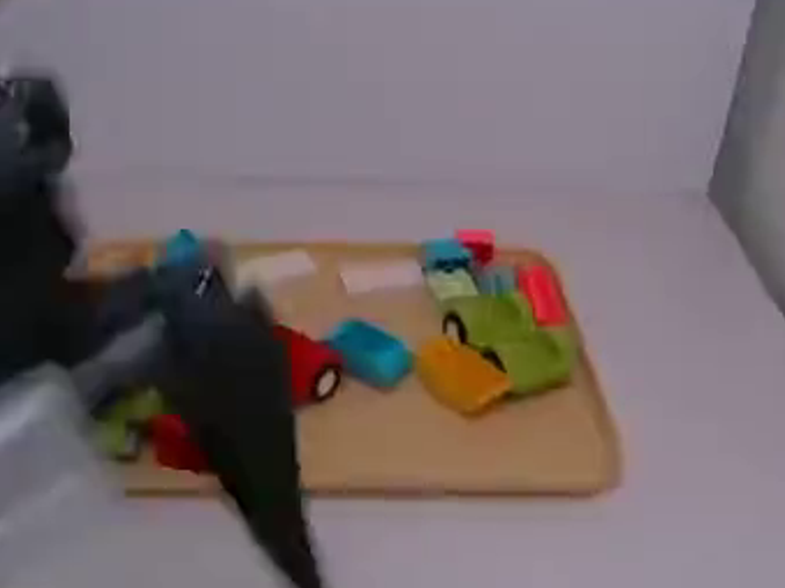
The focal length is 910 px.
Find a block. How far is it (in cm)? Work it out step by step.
Location: (455, 371)
Endpoints: (437, 398), (480, 355)
Span in the image = √((480 - 437)² + (398 - 355)²) = 61 px
Real span ≈ 4.0 cm
Distance = focal length × real span / span in the image = 910 × 4.0 / 61 = 59.7 cm
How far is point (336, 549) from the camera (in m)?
0.498
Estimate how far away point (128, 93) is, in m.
0.821
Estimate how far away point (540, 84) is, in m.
0.818
